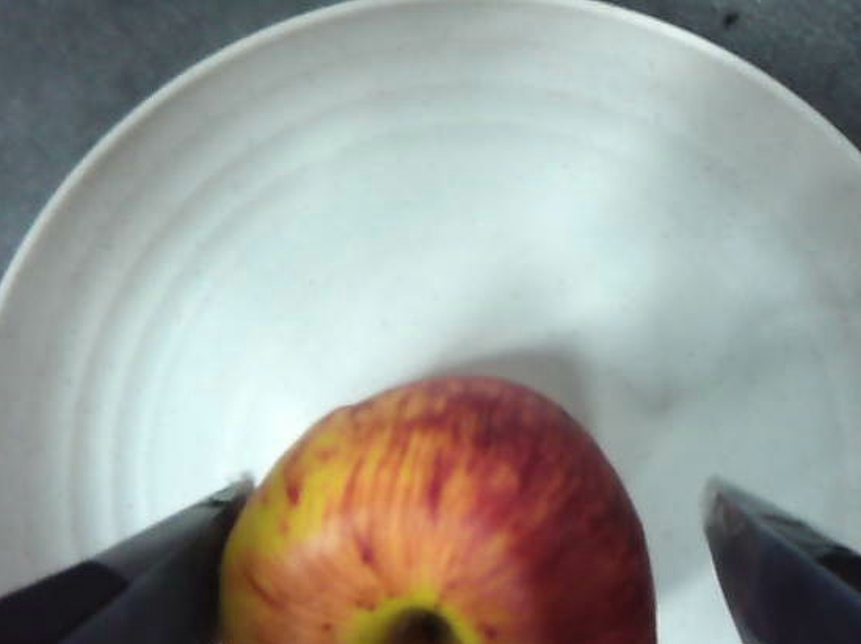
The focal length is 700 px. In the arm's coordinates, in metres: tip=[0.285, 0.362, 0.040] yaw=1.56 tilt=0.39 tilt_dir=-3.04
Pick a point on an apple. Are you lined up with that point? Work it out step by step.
Apple: at (439, 553)
Going straight down, the gripper lands at: (484, 497)
Error right in the picture ≈ -0.004 m
Error up in the picture ≈ 0.000 m
Picture right, in the arm's axes = (cos(yaw), sin(yaw)) = (cos(1.56), sin(1.56)) = (0.011, 1.000)
Picture up, in the arm's axes = (-sin(yaw), cos(yaw)) = (-1.000, 0.011)
Move = error right × picture right + error up × picture up = -0.004 × (0.011, 1.000) + 0.000 × (-1.000, 0.011) = (0.000, -0.004) m
Goal = tip + move = (0.285, 0.362) + (0.000, -0.004) = (0.285, 0.358) m
Length of the move = √(0.000² + (-0.004)²) = 0.004 m
Lined up (within 0.02 m)? 0.004 < 0.02, so yes
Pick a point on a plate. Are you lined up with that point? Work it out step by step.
Plate: at (439, 177)
Going straight down, the gripper lands at: (484, 497)
Error right in the picture ≈ -0.011 m
Error up in the picture ≈ 0.065 m
Picture right, in the arm's axes = (cos(yaw), sin(yaw)) = (cos(1.56), sin(1.56)) = (0.011, 1.000)
Picture up, in the arm's axes = (-sin(yaw), cos(yaw)) = (-1.000, 0.011)
Move = error right × picture right + error up × picture up = -0.011 × (0.011, 1.000) + 0.065 × (-1.000, 0.011) = (-0.065, -0.010) m
Goal = tip + move = (0.285, 0.362) + (-0.065, -0.010) = (0.220, 0.352) m
Length of the move = √((-0.065)² + (-0.010)²) = 0.066 m
Lined up (within 0.02 m)? 0.066 ≥ 0.02, so no
